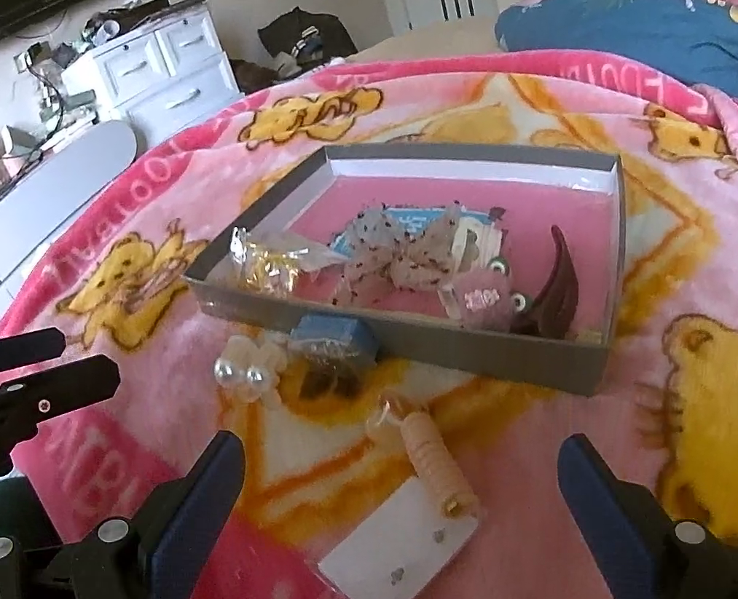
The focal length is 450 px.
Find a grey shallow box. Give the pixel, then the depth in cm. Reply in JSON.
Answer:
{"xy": [482, 353], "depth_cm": 23.2}

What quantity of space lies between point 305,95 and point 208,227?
37.0cm

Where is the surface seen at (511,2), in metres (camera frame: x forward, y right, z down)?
(2.139, 0.808, -1.791)

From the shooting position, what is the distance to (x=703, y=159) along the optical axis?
34.7 centimetres

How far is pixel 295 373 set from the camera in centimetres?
28.2

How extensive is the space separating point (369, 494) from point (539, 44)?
72.8 centimetres

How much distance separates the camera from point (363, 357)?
0.254m

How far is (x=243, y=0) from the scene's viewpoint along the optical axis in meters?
1.906

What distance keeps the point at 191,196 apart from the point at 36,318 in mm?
256

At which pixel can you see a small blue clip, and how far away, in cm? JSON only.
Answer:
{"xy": [333, 338], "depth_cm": 24.8}

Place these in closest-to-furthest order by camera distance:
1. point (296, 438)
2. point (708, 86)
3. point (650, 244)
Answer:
point (296, 438) → point (650, 244) → point (708, 86)

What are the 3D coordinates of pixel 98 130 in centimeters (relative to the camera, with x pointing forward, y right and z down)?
(111.7, -83.2, -52.1)

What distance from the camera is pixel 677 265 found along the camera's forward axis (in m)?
0.267

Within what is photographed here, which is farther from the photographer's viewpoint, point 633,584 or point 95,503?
point 95,503

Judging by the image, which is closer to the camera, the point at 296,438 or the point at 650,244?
the point at 296,438

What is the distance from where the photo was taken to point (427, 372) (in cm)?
25.6

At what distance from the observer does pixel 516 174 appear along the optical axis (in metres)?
0.389

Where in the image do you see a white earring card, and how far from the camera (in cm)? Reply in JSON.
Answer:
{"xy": [406, 560], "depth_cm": 16.7}

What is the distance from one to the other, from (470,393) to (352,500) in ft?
0.284

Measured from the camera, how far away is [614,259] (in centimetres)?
26.2
